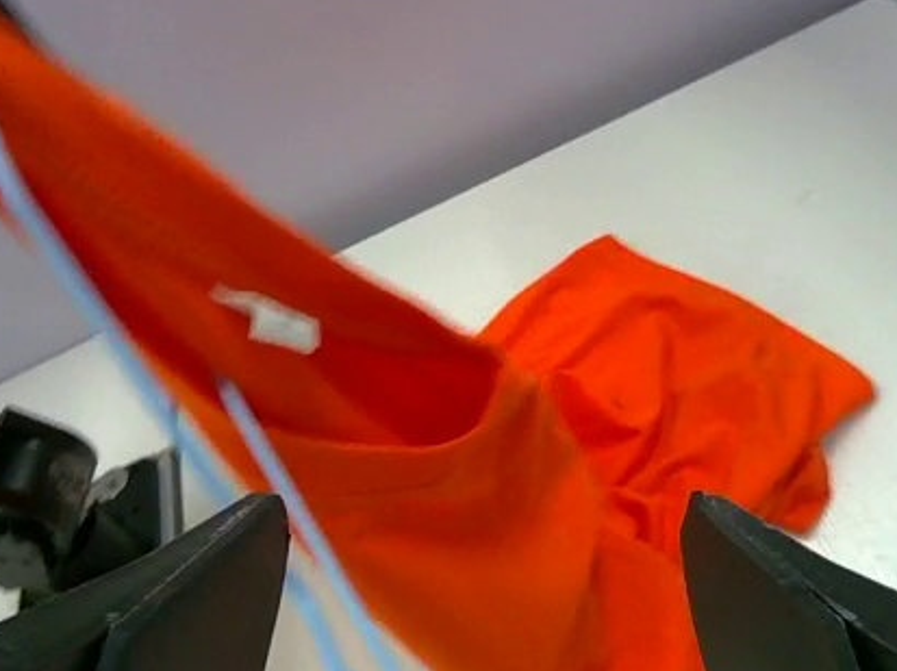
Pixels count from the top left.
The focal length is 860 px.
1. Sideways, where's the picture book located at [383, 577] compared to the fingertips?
not in this picture
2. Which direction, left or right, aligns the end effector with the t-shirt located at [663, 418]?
right
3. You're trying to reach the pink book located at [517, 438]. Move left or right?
no pink book in view
